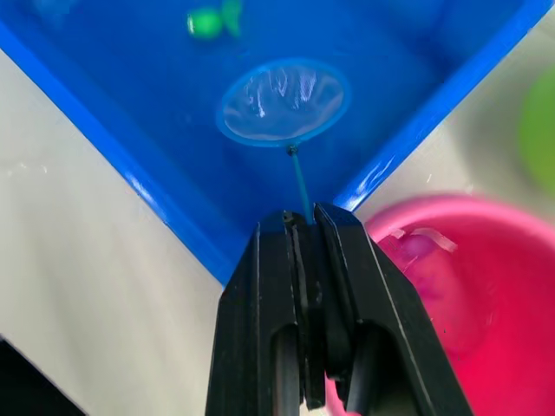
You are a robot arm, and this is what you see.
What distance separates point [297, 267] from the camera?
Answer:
About 6.7 centimeters.
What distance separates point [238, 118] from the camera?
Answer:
About 19.5 centimeters.
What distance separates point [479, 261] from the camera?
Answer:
About 18.2 centimeters.
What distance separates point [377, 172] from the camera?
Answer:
About 15.0 centimeters.
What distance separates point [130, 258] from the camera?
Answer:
About 22.8 centimeters.
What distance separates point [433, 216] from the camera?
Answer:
About 15.2 centimeters.
